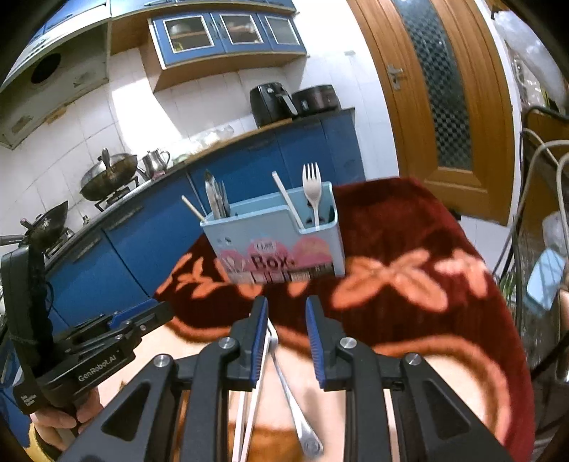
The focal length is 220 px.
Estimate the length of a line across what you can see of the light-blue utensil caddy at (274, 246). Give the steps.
Physical size ≈ 13.0 cm
Edge pixels: (264, 195), (282, 281)
Size in the image = √((282 − 264)² + (281 − 195)²) = 88 px
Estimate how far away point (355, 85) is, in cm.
114.7
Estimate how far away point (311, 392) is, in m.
0.165
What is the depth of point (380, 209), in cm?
38.2
